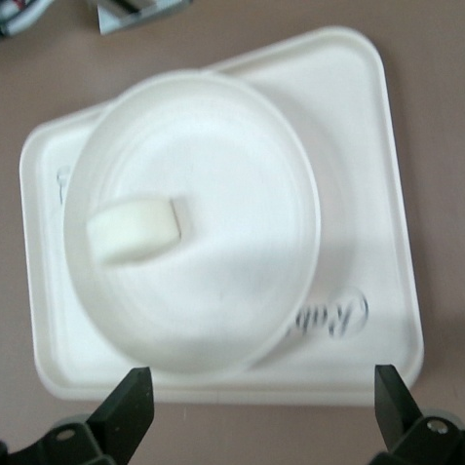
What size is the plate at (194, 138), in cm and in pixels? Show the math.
Physical size ≈ 20.7 cm
Edge pixels: (136, 359), (250, 88)
Size in pixels = sqrt((250 - 136)^2 + (359 - 88)^2) = 294 px
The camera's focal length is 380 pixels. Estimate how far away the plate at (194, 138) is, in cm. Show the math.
Distance = focal length * physical size / size in pixels = 380 * 20.7 / 294 = 26.8 cm
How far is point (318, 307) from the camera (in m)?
0.234
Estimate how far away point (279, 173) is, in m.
0.243
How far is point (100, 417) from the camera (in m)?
0.114
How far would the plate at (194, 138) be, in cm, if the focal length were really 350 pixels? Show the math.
Distance = focal length * physical size / size in pixels = 350 * 20.7 / 294 = 24.6 cm
